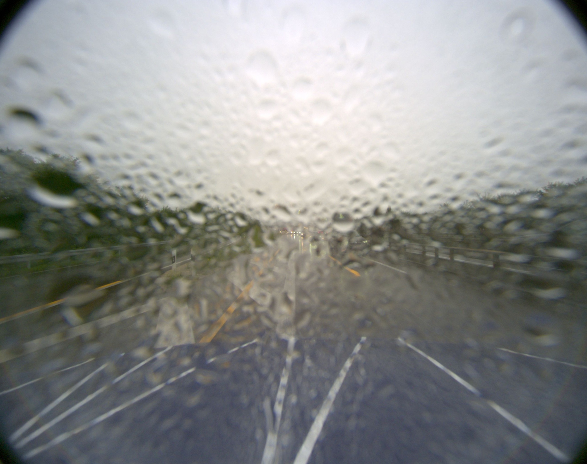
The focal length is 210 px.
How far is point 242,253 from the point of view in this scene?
1442 cm

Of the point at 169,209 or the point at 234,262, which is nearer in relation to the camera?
the point at 234,262

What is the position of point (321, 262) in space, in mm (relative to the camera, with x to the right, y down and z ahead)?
(1359, 1445, 10553)

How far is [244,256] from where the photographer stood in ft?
45.6

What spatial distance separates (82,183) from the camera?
56.3 feet

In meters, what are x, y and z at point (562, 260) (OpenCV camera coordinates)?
(8.95, 0.89, 6.88)

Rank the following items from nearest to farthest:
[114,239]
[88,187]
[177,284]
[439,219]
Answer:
1. [177,284]
2. [88,187]
3. [114,239]
4. [439,219]

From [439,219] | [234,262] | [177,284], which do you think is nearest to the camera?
[177,284]

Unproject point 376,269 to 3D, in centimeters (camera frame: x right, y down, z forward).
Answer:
(336, 144, 842)

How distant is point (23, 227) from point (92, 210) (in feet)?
16.8

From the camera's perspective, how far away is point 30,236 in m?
12.9

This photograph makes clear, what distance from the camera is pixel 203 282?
695 centimetres

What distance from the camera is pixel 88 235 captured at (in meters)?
16.9

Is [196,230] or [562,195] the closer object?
[562,195]

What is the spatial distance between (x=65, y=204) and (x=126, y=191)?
6943mm

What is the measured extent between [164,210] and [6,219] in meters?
19.5

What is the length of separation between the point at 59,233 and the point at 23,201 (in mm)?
2546

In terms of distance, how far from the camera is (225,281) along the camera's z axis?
7.14 metres

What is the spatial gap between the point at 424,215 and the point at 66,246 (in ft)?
248

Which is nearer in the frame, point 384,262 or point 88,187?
point 384,262

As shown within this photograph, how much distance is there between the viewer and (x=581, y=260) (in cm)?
640

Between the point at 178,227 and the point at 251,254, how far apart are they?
1041 inches

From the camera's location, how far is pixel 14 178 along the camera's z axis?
12566 millimetres
